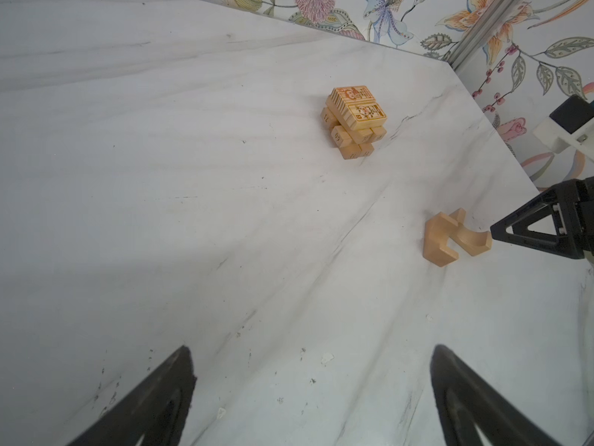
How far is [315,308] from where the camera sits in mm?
255

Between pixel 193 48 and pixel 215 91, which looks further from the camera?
pixel 193 48

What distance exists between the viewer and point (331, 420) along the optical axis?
0.217m

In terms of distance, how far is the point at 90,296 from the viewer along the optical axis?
20.6 cm

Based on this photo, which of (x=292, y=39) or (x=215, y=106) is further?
(x=292, y=39)

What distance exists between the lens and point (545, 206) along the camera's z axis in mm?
243

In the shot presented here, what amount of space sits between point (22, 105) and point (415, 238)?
44.7 centimetres

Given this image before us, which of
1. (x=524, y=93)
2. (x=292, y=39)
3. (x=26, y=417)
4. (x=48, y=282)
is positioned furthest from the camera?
(x=524, y=93)

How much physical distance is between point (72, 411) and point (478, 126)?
748mm

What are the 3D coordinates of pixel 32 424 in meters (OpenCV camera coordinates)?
(-0.162, 0.115, 0.170)

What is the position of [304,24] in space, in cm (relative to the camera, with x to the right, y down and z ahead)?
(1.7, -39.9, 53.6)

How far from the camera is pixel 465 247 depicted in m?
0.357

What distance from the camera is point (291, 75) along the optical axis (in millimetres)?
408

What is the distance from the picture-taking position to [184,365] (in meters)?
0.092

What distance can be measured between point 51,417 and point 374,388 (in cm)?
23.9

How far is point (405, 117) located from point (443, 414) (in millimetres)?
481

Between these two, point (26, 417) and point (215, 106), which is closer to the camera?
point (26, 417)

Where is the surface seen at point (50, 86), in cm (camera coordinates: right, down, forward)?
(-24.9, -12.9, 27.1)

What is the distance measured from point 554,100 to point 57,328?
2.927 ft

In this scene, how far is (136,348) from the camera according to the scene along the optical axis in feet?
0.658

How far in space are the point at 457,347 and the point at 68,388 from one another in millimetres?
355

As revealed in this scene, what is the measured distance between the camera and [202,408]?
0.644 ft

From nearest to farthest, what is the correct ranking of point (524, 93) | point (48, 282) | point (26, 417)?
point (26, 417)
point (48, 282)
point (524, 93)
